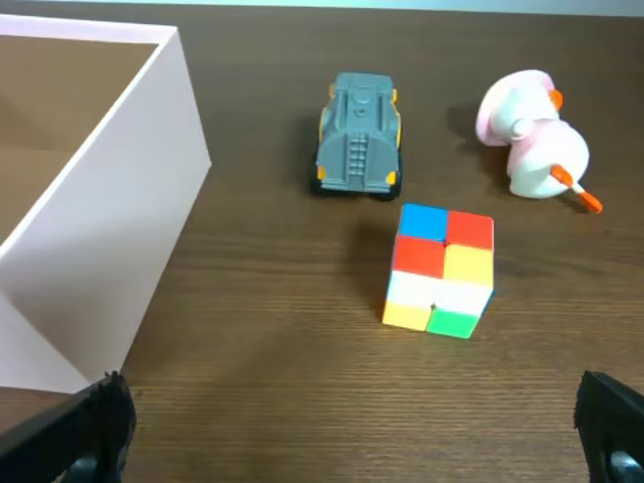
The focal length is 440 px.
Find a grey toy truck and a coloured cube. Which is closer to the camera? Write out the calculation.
Grey toy truck: pixel (357, 167), depth ≈ 27.5 cm
Coloured cube: pixel (442, 281), depth ≈ 20.8 cm
Comparison: 20.8 < 27.5
Closer: coloured cube
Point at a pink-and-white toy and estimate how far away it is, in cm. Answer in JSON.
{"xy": [518, 121], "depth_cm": 31.9}
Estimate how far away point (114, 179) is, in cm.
20.1
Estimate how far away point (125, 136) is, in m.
0.208
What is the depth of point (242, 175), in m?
0.323
